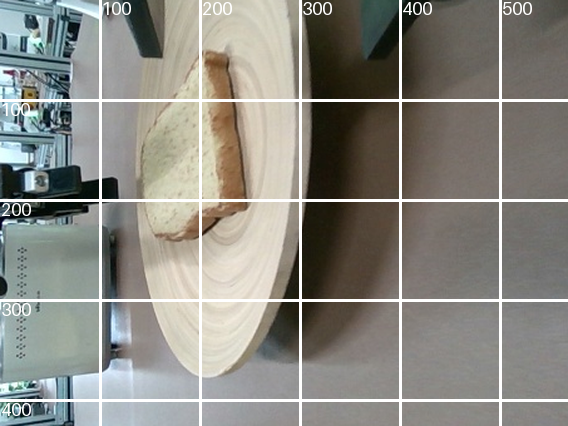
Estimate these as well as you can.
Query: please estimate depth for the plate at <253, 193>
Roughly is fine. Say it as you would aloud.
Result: Three hundred nine millimetres
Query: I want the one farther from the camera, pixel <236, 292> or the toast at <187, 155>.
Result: The toast at <187, 155>
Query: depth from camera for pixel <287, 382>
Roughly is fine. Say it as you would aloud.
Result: Two hundred ninety-nine millimetres
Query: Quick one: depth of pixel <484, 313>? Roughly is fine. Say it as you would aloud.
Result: One hundred eighty-one millimetres
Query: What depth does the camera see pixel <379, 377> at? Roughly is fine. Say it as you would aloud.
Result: Two hundred twenty-nine millimetres
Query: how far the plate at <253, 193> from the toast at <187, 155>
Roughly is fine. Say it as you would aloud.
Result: Seventy-eight millimetres
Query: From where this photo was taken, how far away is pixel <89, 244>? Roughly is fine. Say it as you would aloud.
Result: Seven hundred eighty-four millimetres
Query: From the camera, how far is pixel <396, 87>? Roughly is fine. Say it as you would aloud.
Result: Two hundred eighteen millimetres
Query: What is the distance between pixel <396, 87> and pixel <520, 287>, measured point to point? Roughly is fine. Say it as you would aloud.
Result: Ninety-nine millimetres
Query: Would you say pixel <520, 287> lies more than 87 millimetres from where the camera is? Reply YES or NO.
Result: YES
